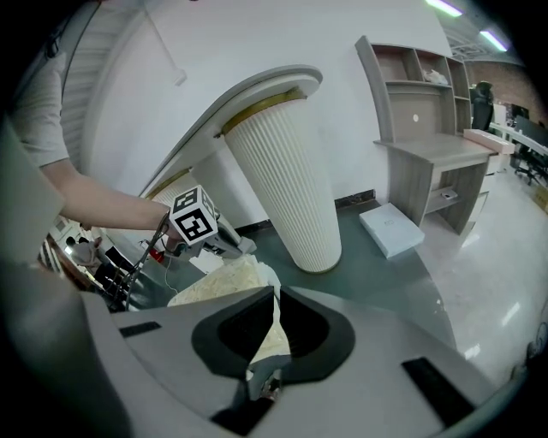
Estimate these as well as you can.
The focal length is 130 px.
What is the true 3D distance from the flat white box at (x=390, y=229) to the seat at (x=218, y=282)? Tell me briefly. Somewhere around 81.2 cm.
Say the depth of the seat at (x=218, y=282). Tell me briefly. 28.9 cm from the camera.
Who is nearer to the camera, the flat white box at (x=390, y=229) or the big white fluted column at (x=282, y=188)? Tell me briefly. Looks like the big white fluted column.
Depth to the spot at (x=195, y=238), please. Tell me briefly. 21.8 cm.
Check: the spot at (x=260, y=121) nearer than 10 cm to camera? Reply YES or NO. NO
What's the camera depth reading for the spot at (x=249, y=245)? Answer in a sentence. The camera is 34.7 cm from the spot at (x=249, y=245).
